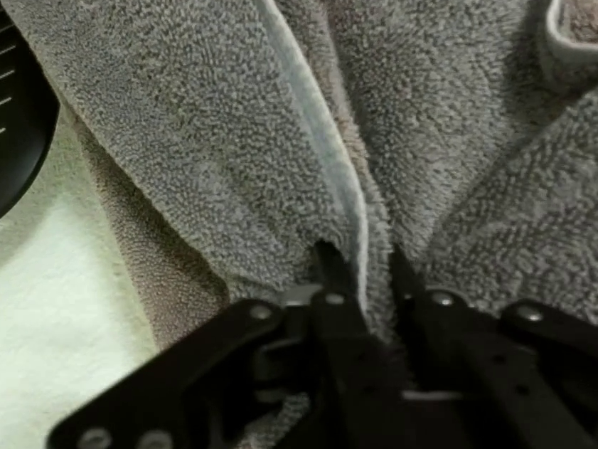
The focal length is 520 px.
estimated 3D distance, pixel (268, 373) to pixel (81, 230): 367 mm.
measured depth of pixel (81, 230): 439 mm.
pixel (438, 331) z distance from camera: 118 mm.
